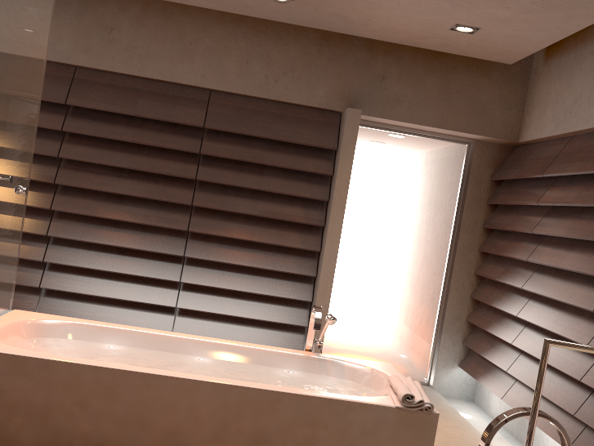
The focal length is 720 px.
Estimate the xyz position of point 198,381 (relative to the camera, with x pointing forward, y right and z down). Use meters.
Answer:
(2.89, -0.39, 0.64)

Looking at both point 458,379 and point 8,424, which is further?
point 458,379

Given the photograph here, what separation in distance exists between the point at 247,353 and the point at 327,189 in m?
1.95

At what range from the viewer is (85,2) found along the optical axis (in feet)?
17.1

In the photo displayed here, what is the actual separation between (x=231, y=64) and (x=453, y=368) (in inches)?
116

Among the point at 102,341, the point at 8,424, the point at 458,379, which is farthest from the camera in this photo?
the point at 458,379

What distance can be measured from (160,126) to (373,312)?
219 centimetres

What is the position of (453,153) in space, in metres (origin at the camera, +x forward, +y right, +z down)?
(5.76, 1.24, -0.55)

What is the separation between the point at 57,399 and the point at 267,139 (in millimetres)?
2945

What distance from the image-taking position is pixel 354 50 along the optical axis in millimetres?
5387

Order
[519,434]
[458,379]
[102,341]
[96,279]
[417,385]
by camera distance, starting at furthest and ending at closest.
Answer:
1. [458,379]
2. [96,279]
3. [519,434]
4. [102,341]
5. [417,385]

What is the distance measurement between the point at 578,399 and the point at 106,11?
158 inches

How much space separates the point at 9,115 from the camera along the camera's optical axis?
3.24m

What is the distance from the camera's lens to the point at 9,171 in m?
3.35

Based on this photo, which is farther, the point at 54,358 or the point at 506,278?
the point at 506,278

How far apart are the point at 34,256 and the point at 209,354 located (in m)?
2.12

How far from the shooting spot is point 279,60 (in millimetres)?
5345

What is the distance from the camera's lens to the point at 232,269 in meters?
5.37

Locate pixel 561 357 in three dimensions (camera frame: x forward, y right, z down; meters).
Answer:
(4.14, 1.52, 0.77)

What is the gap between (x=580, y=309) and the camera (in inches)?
163

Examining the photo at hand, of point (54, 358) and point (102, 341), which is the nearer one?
point (54, 358)

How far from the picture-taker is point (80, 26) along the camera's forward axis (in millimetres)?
5225

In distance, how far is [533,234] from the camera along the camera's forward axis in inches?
197
